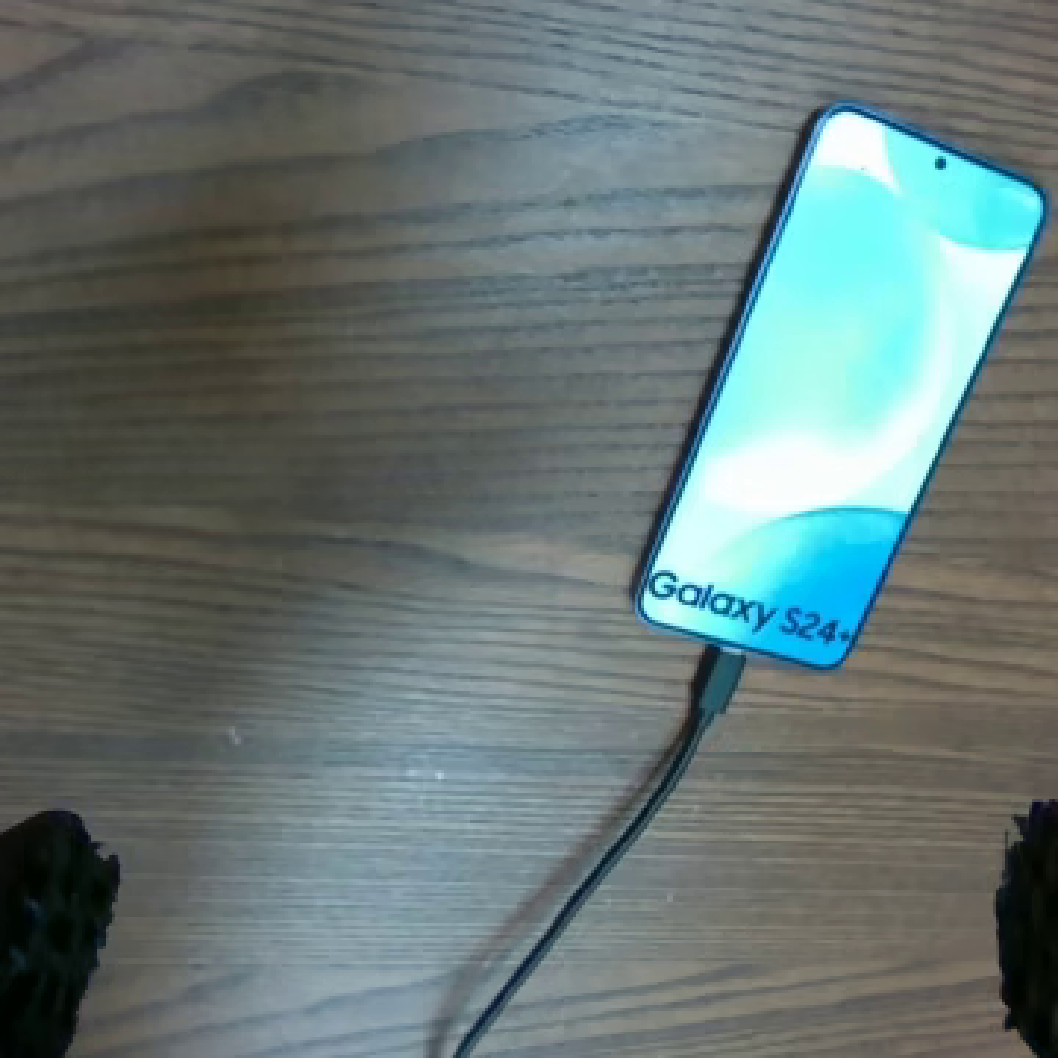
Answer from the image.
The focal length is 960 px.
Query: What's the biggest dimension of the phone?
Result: 16 cm.
